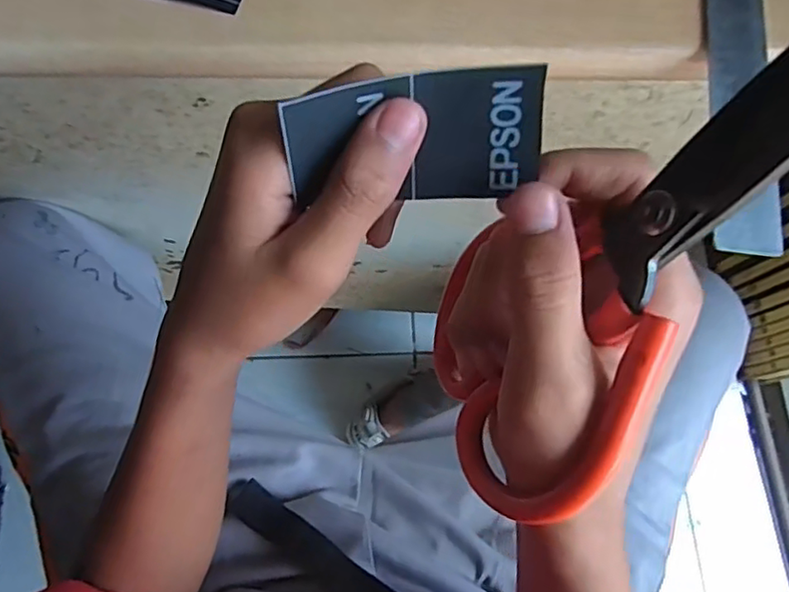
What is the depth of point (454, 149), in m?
0.18
